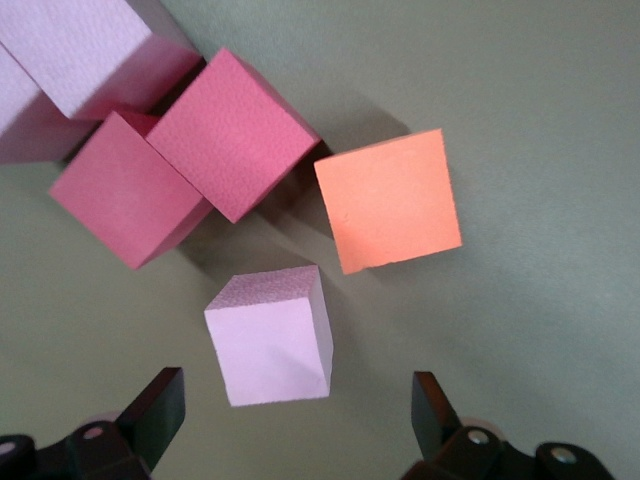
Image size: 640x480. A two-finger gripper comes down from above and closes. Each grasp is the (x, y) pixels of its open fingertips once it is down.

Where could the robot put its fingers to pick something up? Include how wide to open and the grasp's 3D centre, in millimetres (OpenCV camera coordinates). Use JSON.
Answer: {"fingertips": [[201, 300], [343, 301]], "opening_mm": 89, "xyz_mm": [-32, 35, 240]}

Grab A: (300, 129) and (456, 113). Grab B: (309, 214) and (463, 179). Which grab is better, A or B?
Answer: B

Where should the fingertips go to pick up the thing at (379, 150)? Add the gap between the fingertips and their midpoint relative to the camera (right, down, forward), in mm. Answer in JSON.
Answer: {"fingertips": [[313, 214], [459, 177]], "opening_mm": 84, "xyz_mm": [35, -27, 219]}

